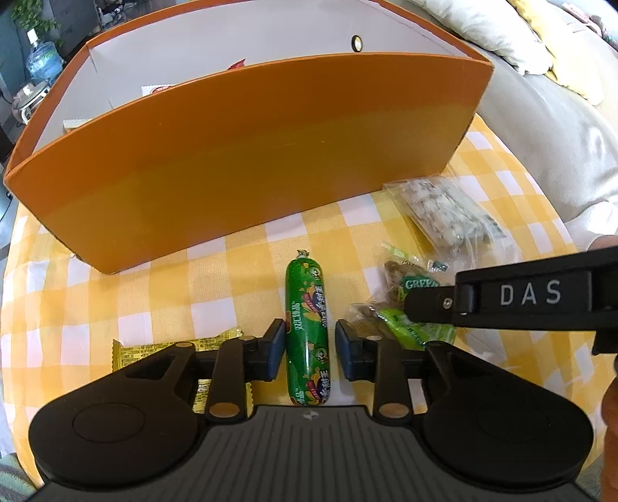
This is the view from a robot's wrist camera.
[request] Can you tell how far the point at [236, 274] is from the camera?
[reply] 18.1 cm
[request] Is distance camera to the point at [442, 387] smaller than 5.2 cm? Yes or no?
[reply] no
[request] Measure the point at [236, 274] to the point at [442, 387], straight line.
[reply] 14.2 cm
